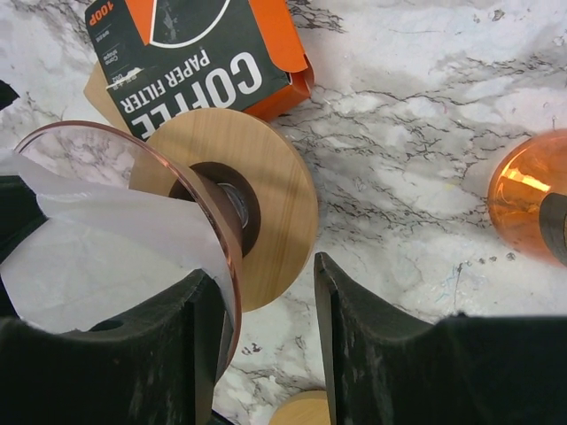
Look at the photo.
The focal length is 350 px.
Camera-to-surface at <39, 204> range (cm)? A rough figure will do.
~14 cm.
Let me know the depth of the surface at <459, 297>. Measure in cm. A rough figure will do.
~27 cm.
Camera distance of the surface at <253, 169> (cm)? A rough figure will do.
~19 cm.
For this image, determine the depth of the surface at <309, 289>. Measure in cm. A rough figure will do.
~30 cm.
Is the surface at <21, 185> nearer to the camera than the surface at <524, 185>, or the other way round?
The surface at <21, 185>.
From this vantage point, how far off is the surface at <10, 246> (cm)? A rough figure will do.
~14 cm.
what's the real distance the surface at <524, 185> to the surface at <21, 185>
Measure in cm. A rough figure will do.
~28 cm.
